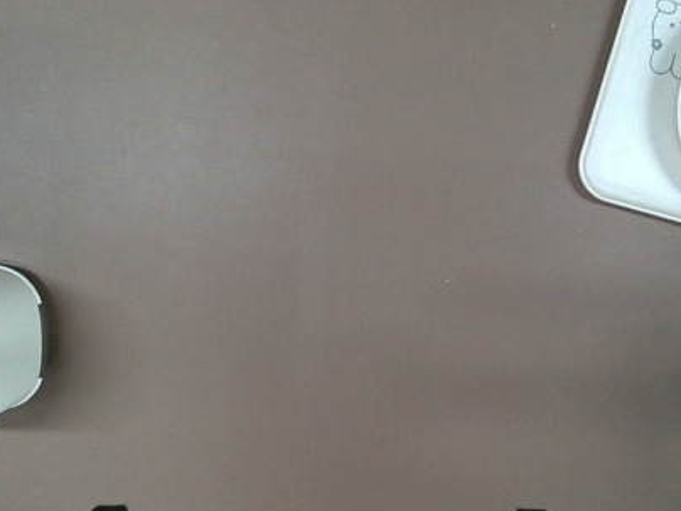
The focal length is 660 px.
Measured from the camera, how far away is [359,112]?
59.2 cm

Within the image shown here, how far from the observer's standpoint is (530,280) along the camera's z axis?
1.954 ft

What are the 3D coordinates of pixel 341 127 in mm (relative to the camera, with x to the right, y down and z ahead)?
(1, -114, 593)

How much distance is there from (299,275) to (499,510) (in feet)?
0.973

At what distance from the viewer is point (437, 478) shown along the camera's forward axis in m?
0.609

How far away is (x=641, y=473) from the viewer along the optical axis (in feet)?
1.974

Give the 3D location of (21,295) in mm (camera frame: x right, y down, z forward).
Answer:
(-280, 36, 579)

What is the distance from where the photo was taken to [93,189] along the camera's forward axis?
0.604 meters

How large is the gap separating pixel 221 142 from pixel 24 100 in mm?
180

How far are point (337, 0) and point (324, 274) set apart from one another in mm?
240

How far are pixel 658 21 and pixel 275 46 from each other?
1.106 ft

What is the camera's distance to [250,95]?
0.595 meters

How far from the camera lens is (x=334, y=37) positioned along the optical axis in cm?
58.9

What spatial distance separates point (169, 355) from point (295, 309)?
0.415 feet

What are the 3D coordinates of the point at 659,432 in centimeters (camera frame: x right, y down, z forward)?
(30.4, 16.8, 59.9)

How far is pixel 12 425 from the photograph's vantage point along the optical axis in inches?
24.40

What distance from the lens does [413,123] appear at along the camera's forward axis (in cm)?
59.1

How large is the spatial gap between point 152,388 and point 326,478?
0.185 m
